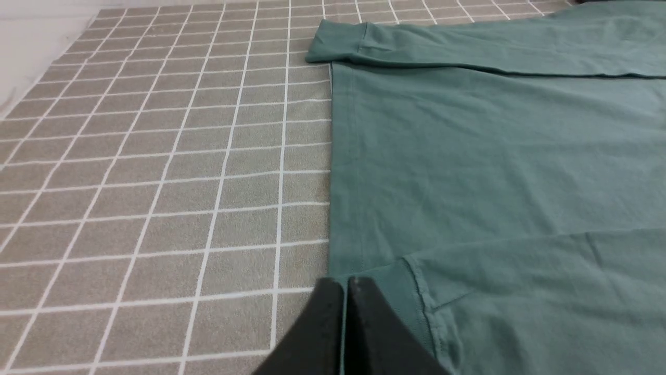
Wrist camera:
Question: Can you see whether the spot at (x=147, y=134) or the spot at (x=614, y=232) is farther from the camera?
Answer: The spot at (x=147, y=134).

Question: Can you see whether the spot at (x=526, y=136) or the spot at (x=302, y=235) is farther from the camera?
Answer: The spot at (x=526, y=136).

Question: Can you see whether the spot at (x=527, y=107) or the spot at (x=401, y=66) is farther from the camera?
Answer: The spot at (x=401, y=66).

Question: How far off is the spot at (x=147, y=134) from the spot at (x=614, y=232) in centimeters?
Answer: 38.5 centimetres.

Question: The spot at (x=526, y=136) to the spot at (x=527, y=107), how far in centimeters?
Answer: 4.9 centimetres.

